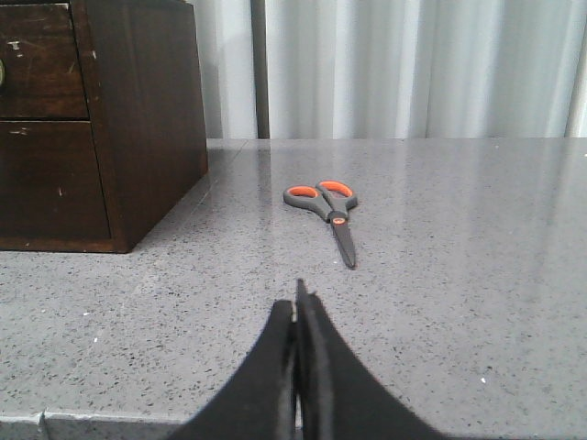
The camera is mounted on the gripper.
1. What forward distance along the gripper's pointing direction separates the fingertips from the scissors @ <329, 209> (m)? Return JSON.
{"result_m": 0.328}
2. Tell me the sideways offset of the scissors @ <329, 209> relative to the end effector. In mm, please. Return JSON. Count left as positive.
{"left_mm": -34}
